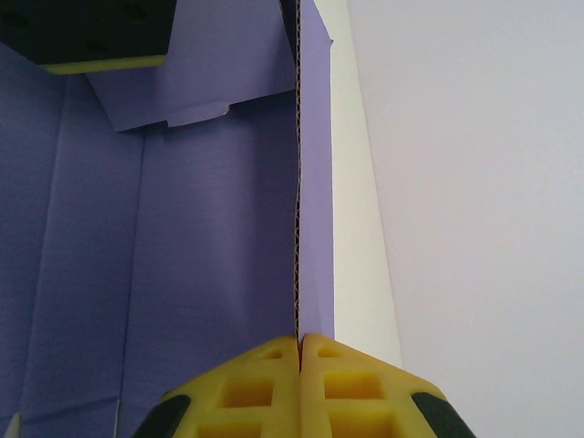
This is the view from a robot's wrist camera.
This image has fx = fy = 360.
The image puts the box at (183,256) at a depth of 15.3 centimetres.
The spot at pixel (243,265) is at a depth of 14.2 centimetres.
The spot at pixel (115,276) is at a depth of 15.4 centimetres.
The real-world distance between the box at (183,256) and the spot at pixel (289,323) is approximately 5.5 centimetres.
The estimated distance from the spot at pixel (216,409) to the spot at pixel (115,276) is 11.4 centimetres.
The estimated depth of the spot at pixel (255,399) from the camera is 7.2 centimetres.
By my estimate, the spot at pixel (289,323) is 13.2 centimetres from the camera.
